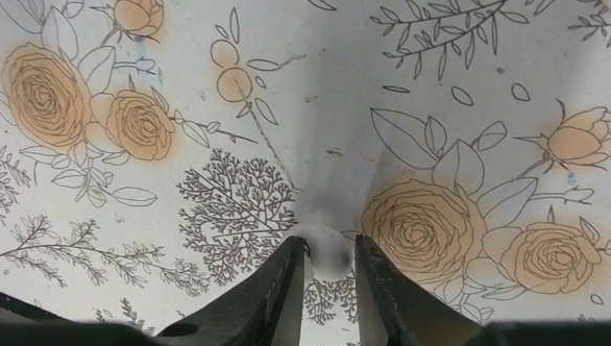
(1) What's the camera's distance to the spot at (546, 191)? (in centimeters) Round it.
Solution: 13
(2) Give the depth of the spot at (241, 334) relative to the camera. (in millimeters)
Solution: 71
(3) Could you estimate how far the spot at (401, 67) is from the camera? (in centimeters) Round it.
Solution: 13
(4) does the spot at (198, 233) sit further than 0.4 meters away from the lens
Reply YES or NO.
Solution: NO
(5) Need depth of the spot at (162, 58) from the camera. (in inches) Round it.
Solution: 6
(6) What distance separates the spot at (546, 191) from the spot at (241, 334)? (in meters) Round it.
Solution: 0.10
